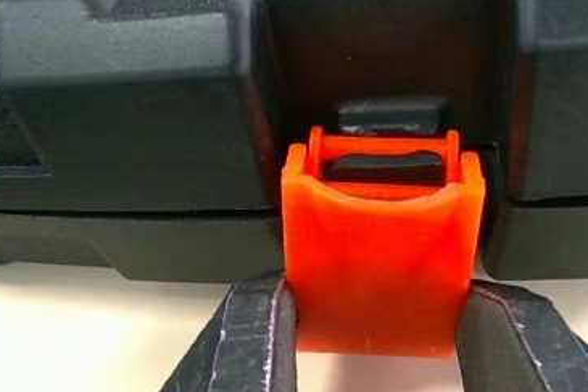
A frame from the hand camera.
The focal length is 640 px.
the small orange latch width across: 0.03 meters
